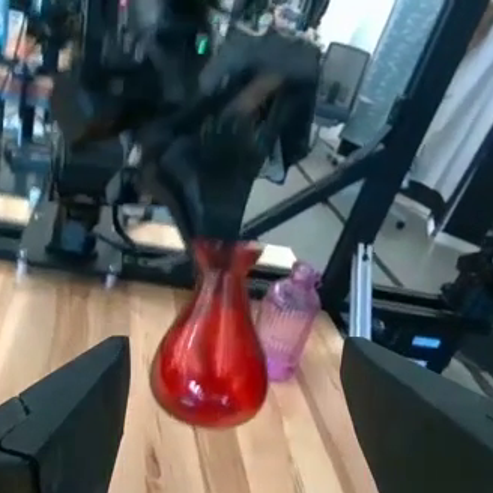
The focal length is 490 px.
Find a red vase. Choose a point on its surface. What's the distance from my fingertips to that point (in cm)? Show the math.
Where the fingertips would meet: pixel (243, 359), depth ≈ 11.0 cm
Red vase: pixel (206, 381), depth ≈ 26.0 cm
Forward = object depth - fingertip depth = 26.0 - 11.0 = 15.0 cm
Right of the fingertips ≈ -0.6 cm
Down from the fingertips ≈ 3.8 cm
Straight-line distance = √(forward² + right² + down²) = √(15.0² + (-0.6)² + 3.8²) = 15.5 cm
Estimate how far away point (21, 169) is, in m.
2.53
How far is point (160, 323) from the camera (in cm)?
57.0
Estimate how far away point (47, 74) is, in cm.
154.9
